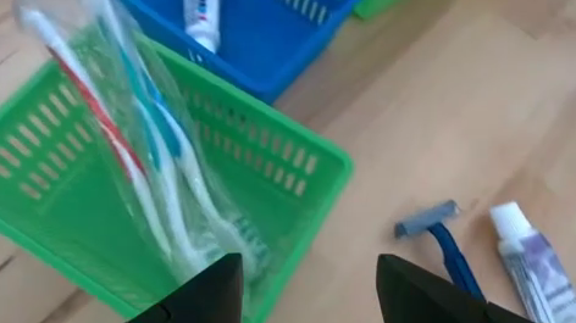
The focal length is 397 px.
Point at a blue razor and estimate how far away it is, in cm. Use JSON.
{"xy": [438, 232], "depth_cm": 22.1}
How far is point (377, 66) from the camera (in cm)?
27.6
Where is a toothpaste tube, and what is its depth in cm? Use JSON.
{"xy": [536, 270], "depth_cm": 21.8}
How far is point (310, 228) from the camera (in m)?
0.174
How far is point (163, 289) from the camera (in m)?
0.210
